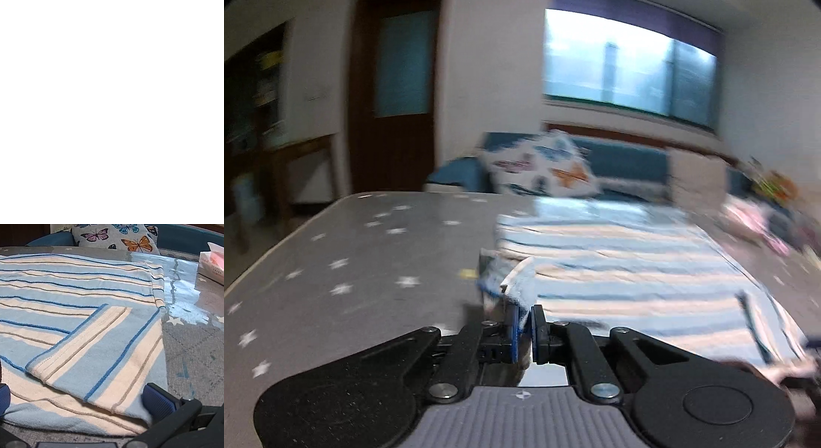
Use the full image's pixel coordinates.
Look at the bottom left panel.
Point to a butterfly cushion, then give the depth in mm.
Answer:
(117, 233), 1456 mm

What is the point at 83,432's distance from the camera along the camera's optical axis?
13.1cm

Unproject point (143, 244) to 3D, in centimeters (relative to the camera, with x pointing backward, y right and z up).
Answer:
(-146.0, 26.7, 69.6)

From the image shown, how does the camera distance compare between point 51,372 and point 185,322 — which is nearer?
point 51,372

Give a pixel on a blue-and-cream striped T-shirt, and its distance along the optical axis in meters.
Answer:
[32,300], 0.284 meters

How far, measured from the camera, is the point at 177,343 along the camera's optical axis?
0.23m

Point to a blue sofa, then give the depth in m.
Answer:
(185,239), 1.628 m

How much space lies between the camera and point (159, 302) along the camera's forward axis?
0.931ft

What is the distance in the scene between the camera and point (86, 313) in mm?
256

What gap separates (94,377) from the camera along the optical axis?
16.4 centimetres

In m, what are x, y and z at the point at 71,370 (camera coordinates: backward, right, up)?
(-0.170, -0.033, -0.029)

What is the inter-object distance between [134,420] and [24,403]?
3.20 inches

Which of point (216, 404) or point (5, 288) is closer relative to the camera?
point (216, 404)

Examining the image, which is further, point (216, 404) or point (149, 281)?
point (149, 281)

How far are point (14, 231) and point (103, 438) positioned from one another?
8.815 feet

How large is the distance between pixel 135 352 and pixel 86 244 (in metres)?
1.44

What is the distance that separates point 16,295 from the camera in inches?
11.47

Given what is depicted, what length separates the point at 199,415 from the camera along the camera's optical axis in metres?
0.09

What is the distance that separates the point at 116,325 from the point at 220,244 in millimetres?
1875

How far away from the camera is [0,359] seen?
16.8 cm
